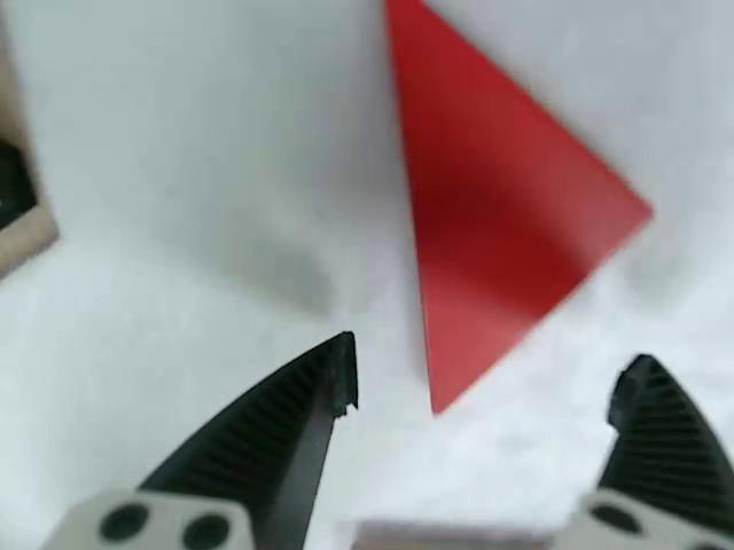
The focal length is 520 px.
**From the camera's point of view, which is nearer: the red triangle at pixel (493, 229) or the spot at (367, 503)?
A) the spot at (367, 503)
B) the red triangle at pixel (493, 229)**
B)

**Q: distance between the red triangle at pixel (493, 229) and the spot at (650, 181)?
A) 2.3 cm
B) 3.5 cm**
B)

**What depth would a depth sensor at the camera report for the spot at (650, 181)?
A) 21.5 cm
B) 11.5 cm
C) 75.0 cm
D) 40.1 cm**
B)

